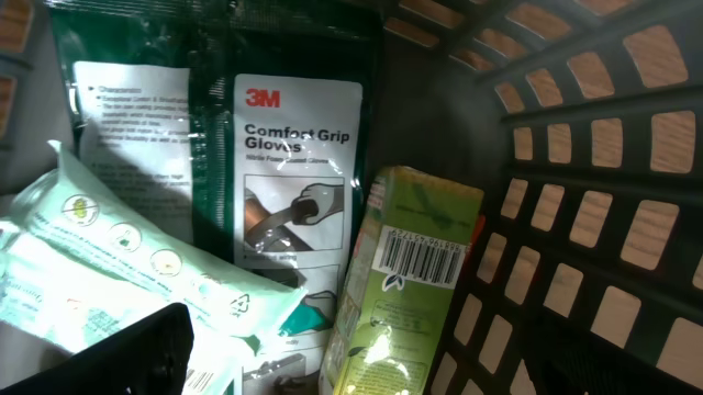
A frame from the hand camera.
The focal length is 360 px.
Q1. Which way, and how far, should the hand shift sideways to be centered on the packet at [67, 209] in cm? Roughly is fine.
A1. Left by 11 cm.

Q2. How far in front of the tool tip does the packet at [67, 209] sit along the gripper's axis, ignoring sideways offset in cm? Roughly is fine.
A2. 5 cm.

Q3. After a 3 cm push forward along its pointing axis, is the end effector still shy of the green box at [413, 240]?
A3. Yes.

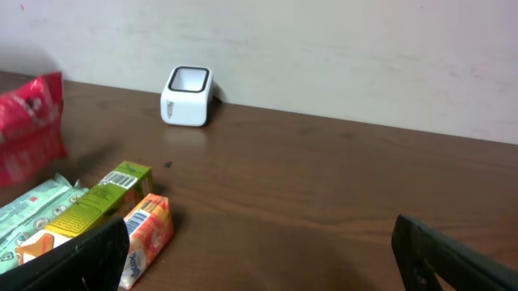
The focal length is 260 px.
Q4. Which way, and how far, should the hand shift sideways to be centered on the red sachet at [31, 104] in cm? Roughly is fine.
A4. Left by 25 cm.

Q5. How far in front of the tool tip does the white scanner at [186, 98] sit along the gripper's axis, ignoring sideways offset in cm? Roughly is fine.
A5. 40 cm.

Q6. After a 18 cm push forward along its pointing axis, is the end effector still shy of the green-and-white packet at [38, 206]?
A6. No.

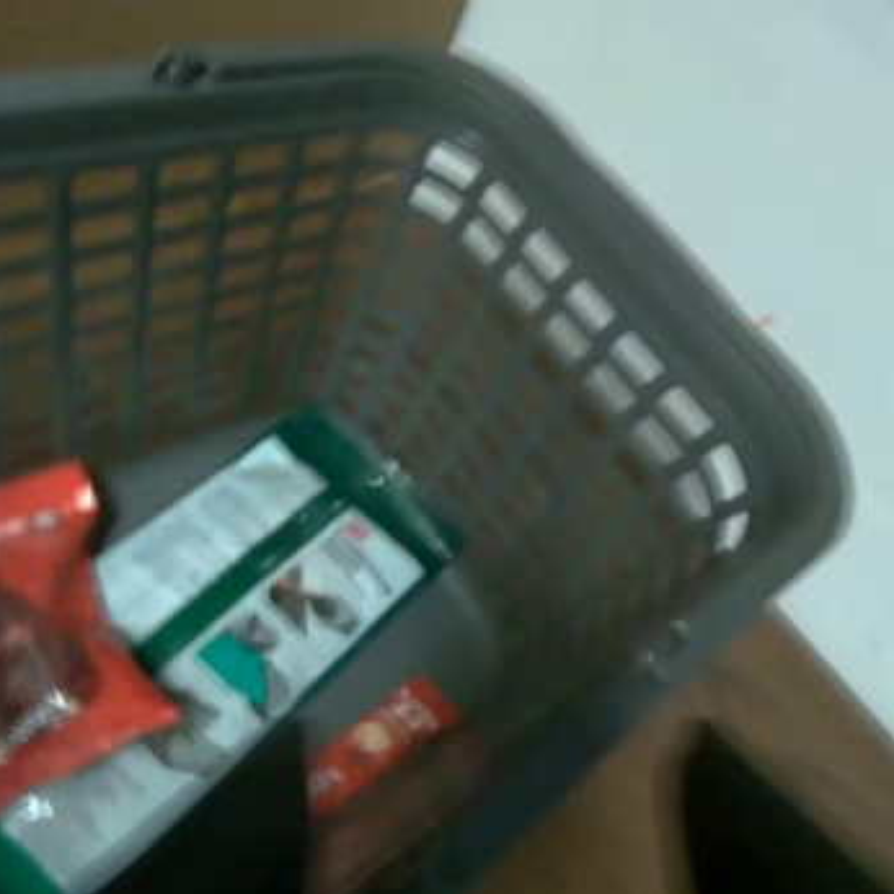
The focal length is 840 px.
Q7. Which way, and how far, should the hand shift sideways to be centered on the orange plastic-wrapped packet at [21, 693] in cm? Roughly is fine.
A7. Left by 20 cm.

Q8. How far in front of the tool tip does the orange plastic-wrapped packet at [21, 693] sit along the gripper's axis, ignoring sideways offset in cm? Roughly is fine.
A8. 21 cm.

